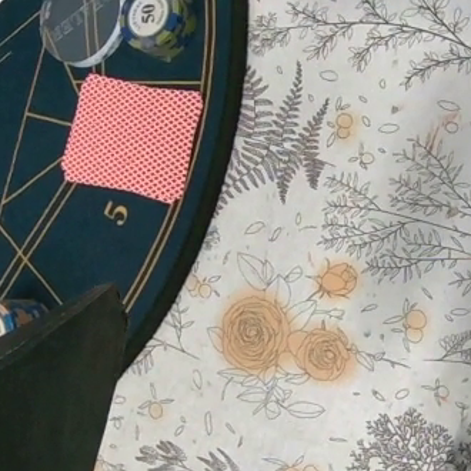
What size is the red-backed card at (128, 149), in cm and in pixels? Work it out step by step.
Real size ≈ 6.3 cm
Endpoints: (120, 189), (142, 86)
Size in the image = √((142 − 120)² + (189 − 86)²) = 105 px
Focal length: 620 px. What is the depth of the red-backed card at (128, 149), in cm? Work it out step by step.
Depth = focal length × real size ÷ size in the image = 620 × 6.3 ÷ 105 = 37.2 cm
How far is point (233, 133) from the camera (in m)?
0.35
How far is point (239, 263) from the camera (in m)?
0.34
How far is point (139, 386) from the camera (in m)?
0.36
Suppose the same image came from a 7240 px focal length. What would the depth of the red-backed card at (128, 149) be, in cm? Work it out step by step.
Depth = focal length × real size ÷ size in the image = 7240 × 6.3 ÷ 105 = 434.4 cm
